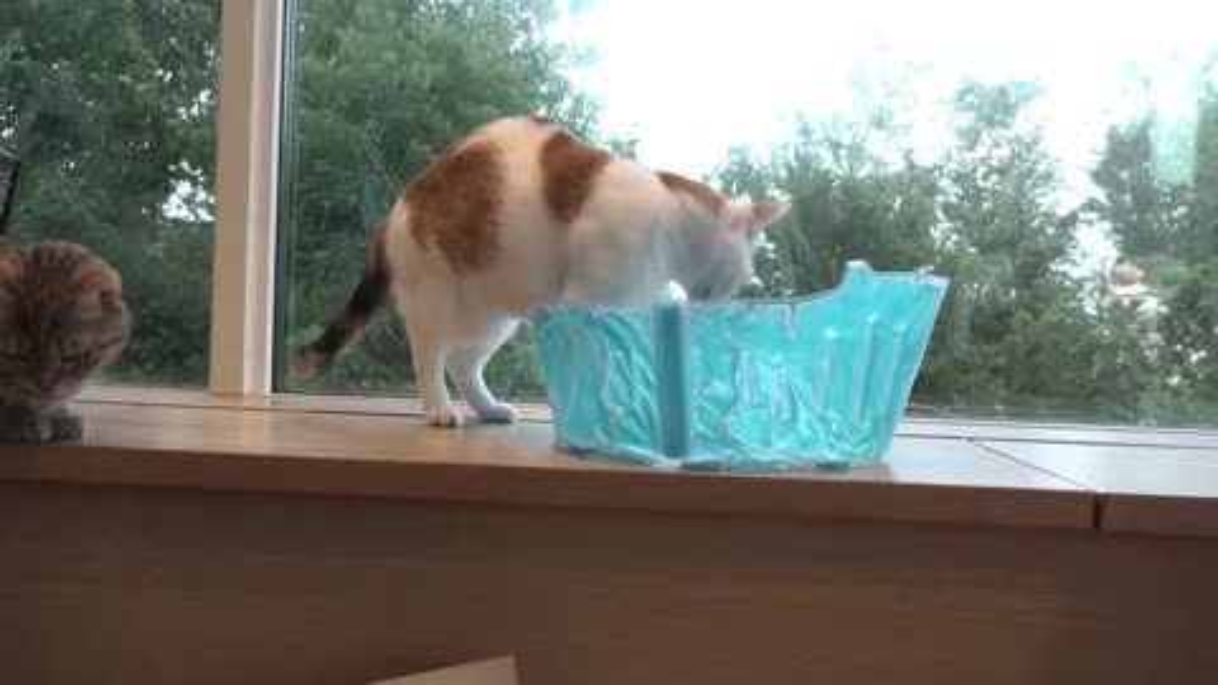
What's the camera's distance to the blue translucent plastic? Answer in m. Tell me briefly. 1.44 meters.
